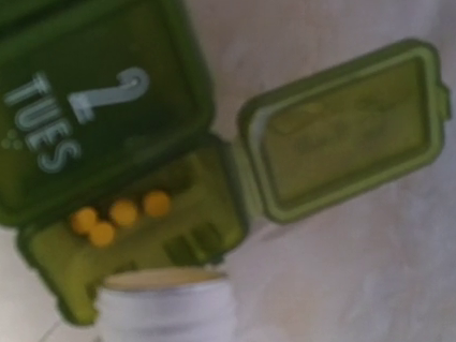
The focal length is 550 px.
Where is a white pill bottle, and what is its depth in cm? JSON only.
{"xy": [165, 321], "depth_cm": 7.9}
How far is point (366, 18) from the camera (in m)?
0.120
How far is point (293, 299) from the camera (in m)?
0.148
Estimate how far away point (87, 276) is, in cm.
10.3
